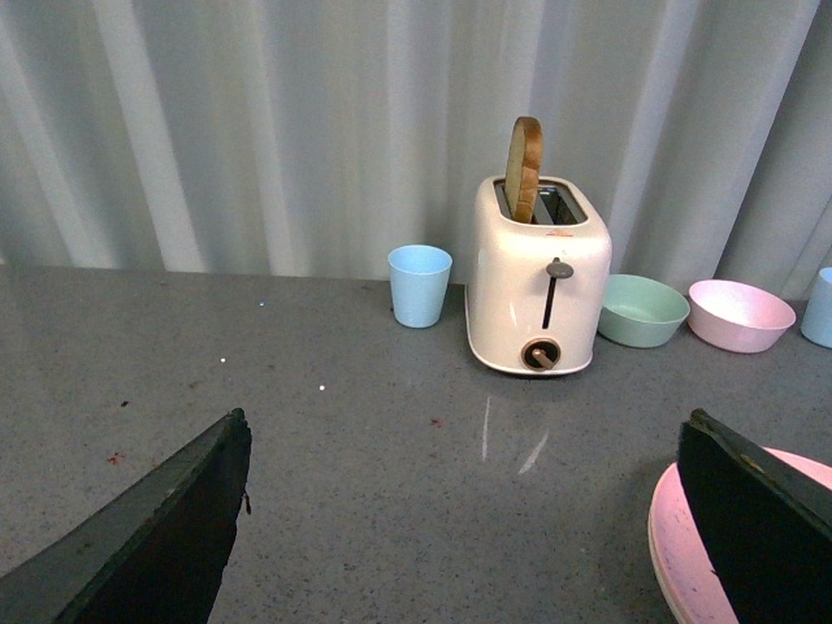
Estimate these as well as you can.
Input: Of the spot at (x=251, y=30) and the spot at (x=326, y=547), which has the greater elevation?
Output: The spot at (x=251, y=30)
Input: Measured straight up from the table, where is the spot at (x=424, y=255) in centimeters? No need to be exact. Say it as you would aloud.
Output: Seven centimetres
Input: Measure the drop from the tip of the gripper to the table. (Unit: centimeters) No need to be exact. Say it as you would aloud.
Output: Twenty-seven centimetres
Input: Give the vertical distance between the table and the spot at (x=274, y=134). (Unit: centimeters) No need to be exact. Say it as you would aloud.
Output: Twenty centimetres
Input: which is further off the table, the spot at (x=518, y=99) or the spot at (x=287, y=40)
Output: The spot at (x=287, y=40)
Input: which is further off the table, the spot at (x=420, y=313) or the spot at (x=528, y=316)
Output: The spot at (x=528, y=316)
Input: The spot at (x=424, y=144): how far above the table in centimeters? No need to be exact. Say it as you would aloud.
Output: Nineteen centimetres
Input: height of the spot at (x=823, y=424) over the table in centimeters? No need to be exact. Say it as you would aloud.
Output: Zero centimetres
